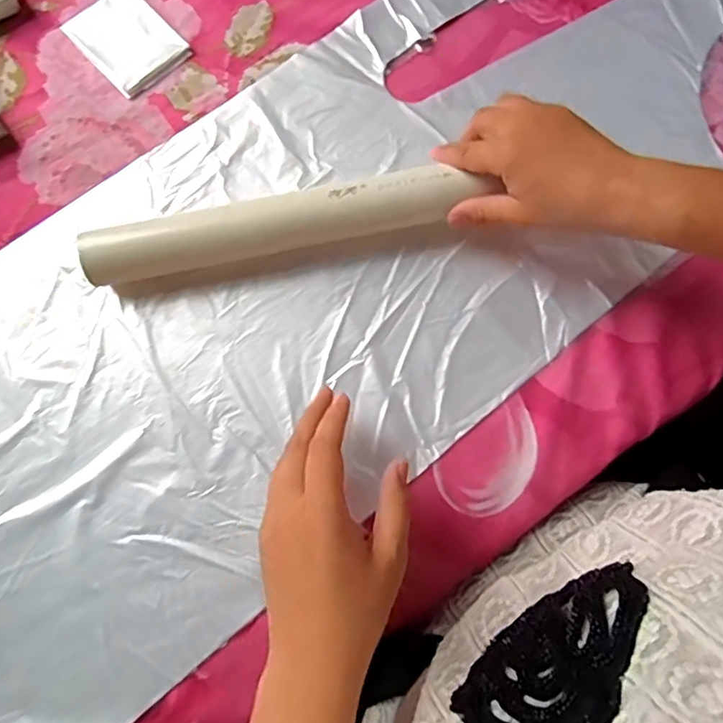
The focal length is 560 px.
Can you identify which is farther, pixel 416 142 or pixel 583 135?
pixel 416 142

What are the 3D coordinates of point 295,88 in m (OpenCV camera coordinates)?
(-0.050, -0.215, 0.411)

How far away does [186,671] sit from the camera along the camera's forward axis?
1.212 feet

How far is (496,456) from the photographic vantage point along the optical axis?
0.382 m

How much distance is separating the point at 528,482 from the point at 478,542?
5.0 centimetres

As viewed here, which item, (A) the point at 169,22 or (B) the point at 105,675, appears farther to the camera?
(A) the point at 169,22

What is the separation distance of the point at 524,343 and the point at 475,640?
0.183 m

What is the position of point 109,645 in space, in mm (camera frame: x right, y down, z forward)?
(-152, 168, 371)

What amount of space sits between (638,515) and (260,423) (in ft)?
0.782

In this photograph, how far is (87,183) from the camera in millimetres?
405

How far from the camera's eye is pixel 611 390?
0.385 m

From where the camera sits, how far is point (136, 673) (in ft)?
1.215

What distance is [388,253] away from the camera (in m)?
0.400

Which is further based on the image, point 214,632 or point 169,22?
point 169,22

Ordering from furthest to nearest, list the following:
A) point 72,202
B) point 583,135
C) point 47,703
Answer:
1. point 72,202
2. point 47,703
3. point 583,135

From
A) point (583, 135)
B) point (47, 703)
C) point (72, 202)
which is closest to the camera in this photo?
point (583, 135)

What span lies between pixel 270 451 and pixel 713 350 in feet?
1.041

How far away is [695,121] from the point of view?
1.318 feet

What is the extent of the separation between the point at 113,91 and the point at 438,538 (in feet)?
1.319

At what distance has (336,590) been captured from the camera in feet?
0.949

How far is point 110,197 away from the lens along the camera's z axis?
40.2 centimetres

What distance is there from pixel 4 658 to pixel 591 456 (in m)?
0.387

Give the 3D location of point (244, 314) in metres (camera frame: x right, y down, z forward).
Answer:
(-0.081, -0.037, 0.394)
